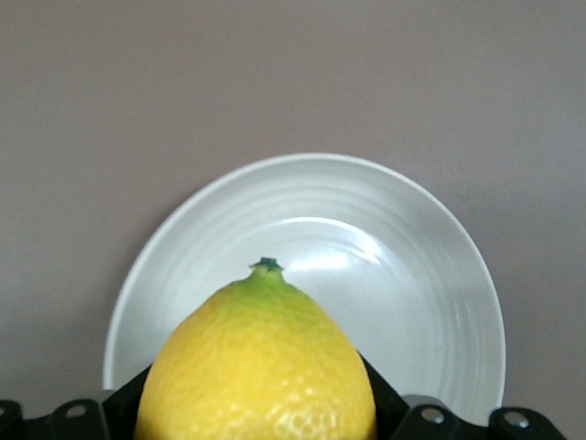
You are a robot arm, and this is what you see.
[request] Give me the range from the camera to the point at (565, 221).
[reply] 28.9 centimetres
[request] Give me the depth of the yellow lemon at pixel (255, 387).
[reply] 10.1 centimetres
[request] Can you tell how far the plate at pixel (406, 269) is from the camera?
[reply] 24.3 centimetres
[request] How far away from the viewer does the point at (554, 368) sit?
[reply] 27.7 centimetres
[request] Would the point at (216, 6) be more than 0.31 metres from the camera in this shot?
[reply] Nope
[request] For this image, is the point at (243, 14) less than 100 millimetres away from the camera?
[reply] Nope
